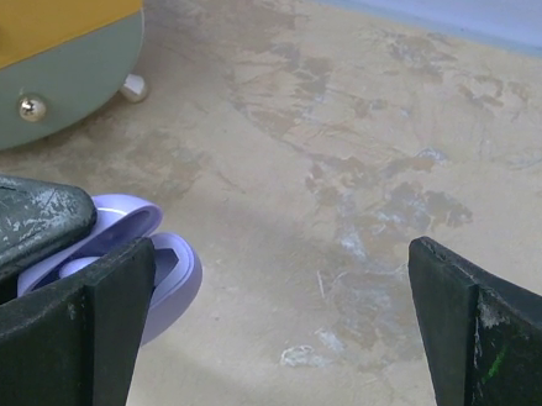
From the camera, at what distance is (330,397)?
29.9 centimetres

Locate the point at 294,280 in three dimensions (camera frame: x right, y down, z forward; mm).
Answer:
(17, 55, 343)

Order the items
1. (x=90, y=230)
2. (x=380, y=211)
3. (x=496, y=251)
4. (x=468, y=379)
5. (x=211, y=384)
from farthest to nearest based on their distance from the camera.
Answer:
(x=380, y=211) → (x=496, y=251) → (x=211, y=384) → (x=90, y=230) → (x=468, y=379)

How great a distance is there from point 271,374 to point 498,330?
0.243m

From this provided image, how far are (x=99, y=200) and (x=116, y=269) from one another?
0.102 feet

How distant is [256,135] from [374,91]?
0.112m

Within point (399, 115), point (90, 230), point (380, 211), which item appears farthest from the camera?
point (399, 115)

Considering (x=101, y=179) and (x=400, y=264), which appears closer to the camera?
(x=400, y=264)

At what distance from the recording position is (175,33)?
1.660 ft

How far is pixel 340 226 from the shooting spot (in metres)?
0.361

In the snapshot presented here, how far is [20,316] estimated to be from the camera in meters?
0.087

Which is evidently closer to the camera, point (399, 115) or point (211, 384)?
point (211, 384)

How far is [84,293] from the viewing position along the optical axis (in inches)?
3.99

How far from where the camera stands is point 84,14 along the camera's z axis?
0.355 metres

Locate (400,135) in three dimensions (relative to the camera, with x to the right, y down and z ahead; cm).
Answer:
(10.7, -5.6, 39.8)

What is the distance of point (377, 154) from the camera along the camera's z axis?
0.391 metres

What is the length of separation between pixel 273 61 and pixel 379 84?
0.345 feet

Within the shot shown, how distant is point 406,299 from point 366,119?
163 millimetres

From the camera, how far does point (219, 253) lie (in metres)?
0.363

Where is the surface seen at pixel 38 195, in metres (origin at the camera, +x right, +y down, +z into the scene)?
(-0.065, -0.002, 0.136)

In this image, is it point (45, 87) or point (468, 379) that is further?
point (45, 87)

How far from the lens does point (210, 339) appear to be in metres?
0.328

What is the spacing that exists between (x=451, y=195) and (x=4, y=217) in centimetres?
31.0
